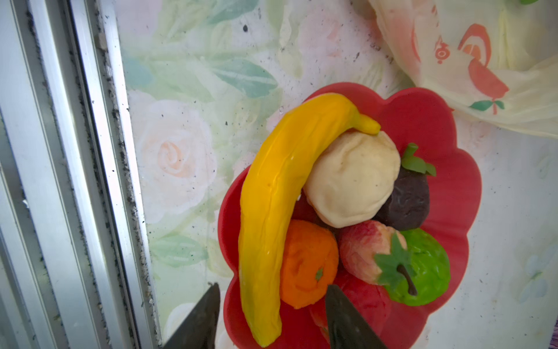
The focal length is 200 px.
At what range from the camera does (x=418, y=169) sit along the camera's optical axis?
16.2cm

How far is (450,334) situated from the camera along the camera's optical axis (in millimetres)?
309

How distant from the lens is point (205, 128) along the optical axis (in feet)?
0.534

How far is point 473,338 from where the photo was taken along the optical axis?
327 mm

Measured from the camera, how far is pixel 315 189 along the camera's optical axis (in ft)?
0.447

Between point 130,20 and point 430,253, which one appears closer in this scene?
point 130,20

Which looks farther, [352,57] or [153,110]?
[352,57]

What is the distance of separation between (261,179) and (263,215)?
0.018m

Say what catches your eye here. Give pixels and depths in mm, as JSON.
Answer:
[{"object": "red flower-shaped plate", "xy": [423, 115], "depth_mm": 164}, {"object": "aluminium rail", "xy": [60, 181], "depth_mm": 149}]

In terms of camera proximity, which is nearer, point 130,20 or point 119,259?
point 130,20

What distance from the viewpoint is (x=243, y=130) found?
17.1 cm

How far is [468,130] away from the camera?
239mm

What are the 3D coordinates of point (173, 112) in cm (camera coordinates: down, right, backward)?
(-5.3, -7.9, -15.5)

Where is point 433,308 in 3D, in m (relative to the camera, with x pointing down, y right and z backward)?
(0.121, 0.169, -0.205)

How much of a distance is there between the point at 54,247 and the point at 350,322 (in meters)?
0.217

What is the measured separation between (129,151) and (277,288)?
0.156 m

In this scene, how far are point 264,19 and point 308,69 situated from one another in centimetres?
5.1

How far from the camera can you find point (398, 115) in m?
0.165
